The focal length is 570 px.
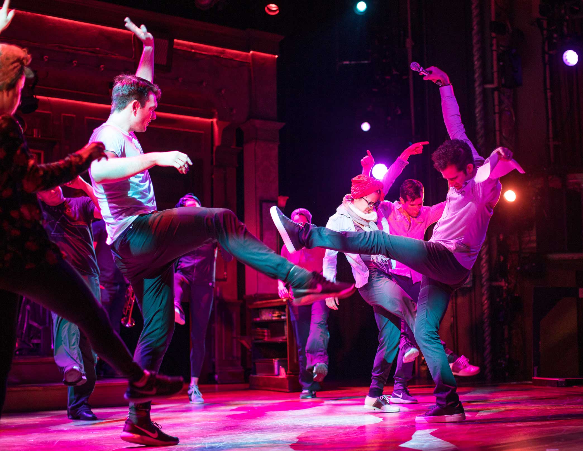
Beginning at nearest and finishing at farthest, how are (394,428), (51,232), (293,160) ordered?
(394,428)
(51,232)
(293,160)

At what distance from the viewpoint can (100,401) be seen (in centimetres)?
548

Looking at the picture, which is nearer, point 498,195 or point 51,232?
point 498,195

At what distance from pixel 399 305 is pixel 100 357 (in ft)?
8.26

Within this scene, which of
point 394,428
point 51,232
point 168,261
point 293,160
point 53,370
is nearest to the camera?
point 168,261

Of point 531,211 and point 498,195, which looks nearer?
point 498,195

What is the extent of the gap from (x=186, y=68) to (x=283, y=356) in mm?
4367

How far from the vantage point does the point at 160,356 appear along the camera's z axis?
289 centimetres

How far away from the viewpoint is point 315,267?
6.30 metres

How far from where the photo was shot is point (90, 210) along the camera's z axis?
4391 mm

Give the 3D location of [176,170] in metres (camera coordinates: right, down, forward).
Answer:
(-1.75, -0.84, 8.70)

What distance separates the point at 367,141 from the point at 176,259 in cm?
620

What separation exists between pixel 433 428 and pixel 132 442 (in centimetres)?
164

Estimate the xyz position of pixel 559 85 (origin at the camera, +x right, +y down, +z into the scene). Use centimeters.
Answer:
(413, -215, 884)

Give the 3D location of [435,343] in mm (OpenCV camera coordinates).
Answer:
(900, 736, 3578)

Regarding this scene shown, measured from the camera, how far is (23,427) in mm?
4039

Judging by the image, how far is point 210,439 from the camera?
3.11 meters

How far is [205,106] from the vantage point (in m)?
8.77

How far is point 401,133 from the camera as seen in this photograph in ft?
27.5

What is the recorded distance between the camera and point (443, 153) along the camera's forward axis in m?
3.66

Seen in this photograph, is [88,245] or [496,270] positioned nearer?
[88,245]

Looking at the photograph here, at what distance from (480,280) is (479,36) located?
3.41m

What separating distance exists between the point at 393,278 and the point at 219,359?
13.0 feet
